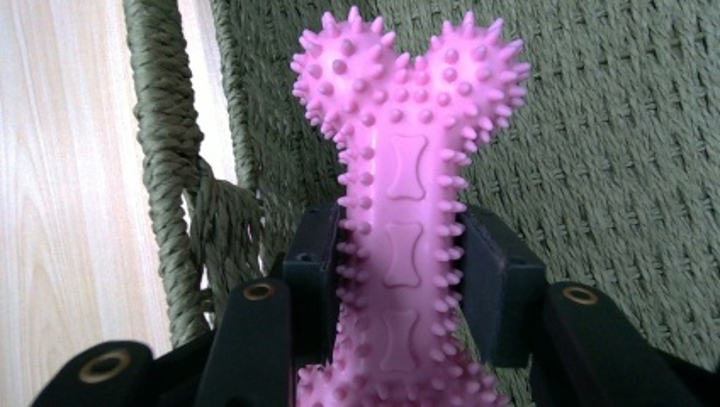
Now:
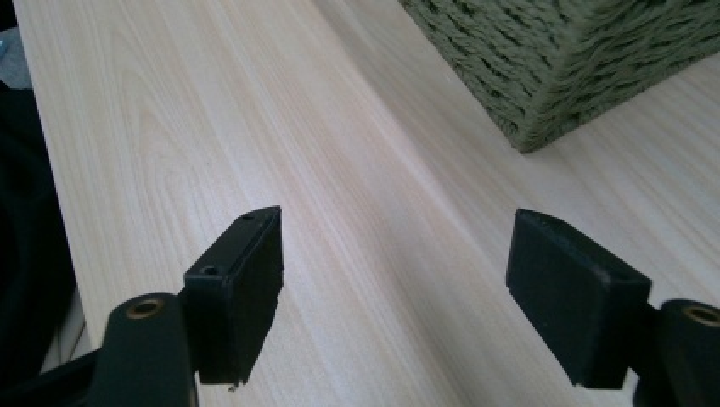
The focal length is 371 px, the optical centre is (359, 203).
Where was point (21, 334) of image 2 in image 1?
out of view
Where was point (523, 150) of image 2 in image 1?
out of view
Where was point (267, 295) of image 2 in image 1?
on the gripper
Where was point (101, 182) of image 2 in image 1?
out of view
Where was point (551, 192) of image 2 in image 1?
out of view
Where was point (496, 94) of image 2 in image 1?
out of view
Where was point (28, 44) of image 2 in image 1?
out of view
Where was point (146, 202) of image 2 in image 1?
[28, 370]
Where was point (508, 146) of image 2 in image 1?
out of view
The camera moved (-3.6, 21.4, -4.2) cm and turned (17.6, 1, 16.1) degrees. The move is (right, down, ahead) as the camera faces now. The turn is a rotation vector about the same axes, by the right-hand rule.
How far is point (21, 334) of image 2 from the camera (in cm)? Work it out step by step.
Same point in image 1: out of view, so can't triangulate
Estimated depth ≈ 27.6 cm
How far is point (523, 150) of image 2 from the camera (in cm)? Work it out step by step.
Same point in image 1: out of view, so can't triangulate
Estimated depth ≈ 17.3 cm
